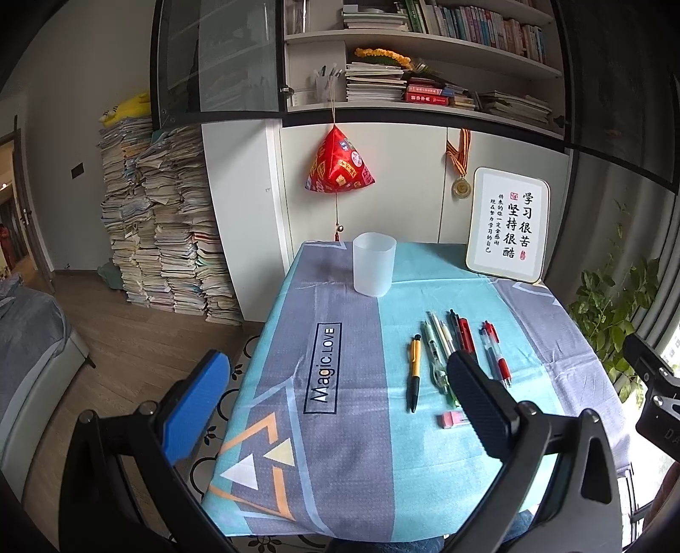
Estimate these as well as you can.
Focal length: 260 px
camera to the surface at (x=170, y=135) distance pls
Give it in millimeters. Approximately 747 millimeters
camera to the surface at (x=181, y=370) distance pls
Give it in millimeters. Approximately 921 millimeters
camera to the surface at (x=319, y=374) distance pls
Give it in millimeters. Approximately 327 millimeters
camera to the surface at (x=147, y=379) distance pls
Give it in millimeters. Approximately 853 millimeters
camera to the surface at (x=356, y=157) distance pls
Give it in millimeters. Approximately 670 millimeters
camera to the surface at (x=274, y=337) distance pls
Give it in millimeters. Approximately 387 millimeters
